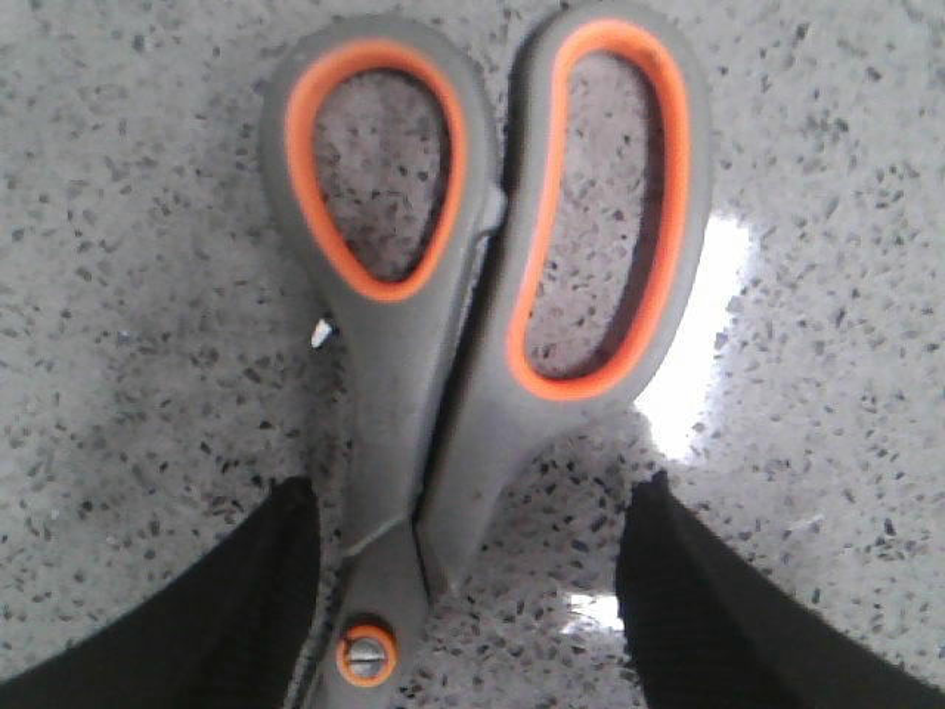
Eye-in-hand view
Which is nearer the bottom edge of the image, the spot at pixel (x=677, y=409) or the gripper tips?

the gripper tips

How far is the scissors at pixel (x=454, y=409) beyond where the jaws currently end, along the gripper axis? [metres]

approx. 0.016m

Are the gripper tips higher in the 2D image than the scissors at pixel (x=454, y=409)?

nope

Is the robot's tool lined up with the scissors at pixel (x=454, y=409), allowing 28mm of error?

yep

